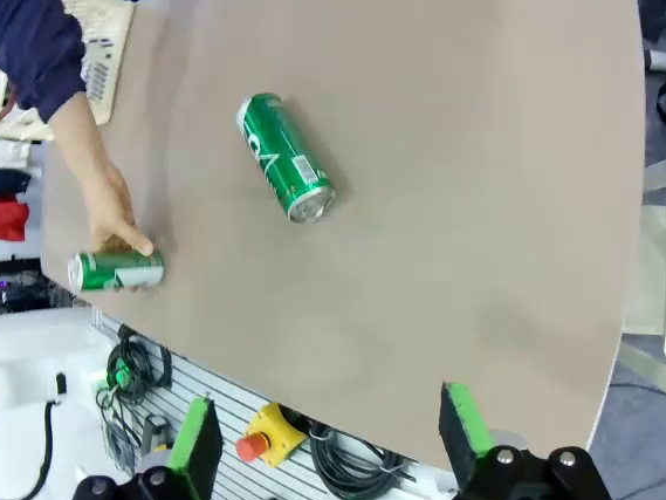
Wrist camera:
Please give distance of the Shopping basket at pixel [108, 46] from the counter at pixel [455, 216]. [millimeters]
approximately 701 mm
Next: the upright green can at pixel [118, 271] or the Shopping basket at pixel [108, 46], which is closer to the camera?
the upright green can
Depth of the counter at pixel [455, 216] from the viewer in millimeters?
approximately 339 mm
